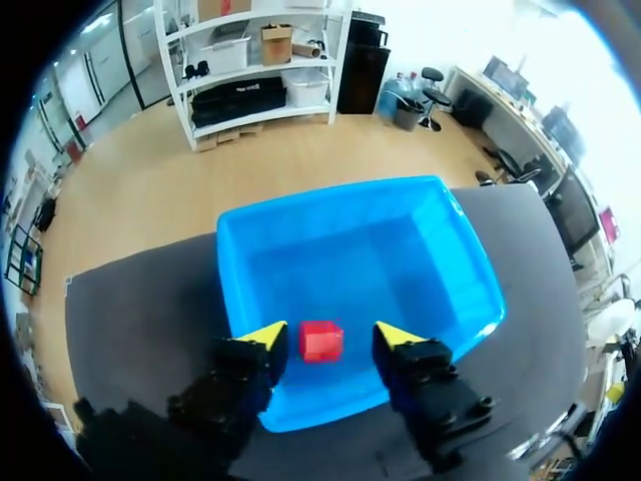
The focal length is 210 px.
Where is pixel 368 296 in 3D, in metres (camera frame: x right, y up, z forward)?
(0.039, -0.052, 0.209)

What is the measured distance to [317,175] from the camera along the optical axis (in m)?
1.219

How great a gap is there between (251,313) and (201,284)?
0.296 ft

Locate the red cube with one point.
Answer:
[321,342]

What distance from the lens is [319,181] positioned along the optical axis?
3.934ft

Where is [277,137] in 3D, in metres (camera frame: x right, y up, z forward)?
(-0.376, 0.773, 1.347)

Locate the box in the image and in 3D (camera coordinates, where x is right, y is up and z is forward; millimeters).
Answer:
[441,262], at (131, -20, 223)

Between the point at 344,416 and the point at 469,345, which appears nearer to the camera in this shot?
the point at 344,416

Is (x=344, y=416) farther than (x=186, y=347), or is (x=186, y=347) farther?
(x=186, y=347)

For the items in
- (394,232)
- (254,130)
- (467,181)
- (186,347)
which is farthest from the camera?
(467,181)

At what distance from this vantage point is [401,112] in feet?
4.820

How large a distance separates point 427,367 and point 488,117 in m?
3.089

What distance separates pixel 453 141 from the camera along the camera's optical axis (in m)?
1.683

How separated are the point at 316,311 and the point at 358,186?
12.2 centimetres

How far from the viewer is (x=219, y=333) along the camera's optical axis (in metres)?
0.180

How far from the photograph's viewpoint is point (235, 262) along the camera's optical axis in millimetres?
151

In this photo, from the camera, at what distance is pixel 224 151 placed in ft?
4.097

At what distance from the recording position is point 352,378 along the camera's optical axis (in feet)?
0.555

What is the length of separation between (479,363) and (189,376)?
1.102 feet
